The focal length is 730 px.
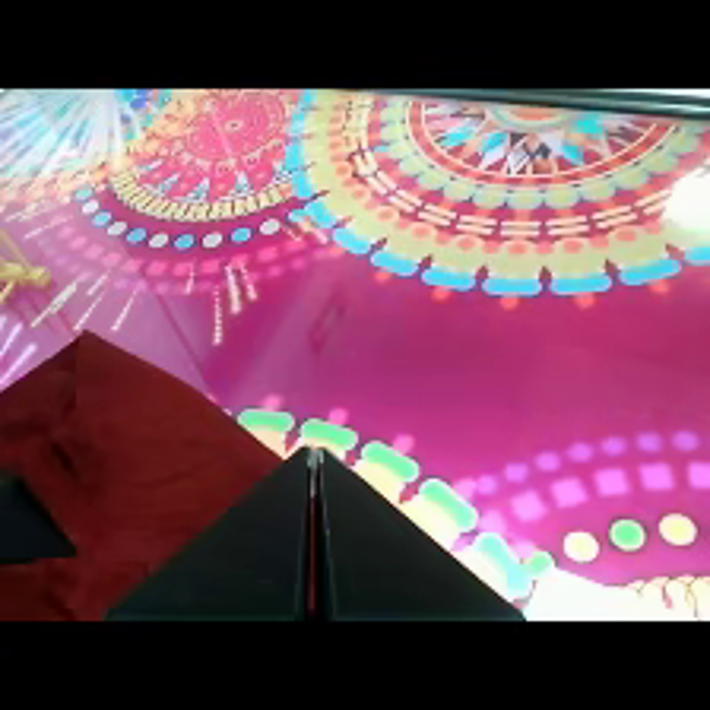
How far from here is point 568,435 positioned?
0.54m

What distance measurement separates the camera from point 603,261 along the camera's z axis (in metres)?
0.64
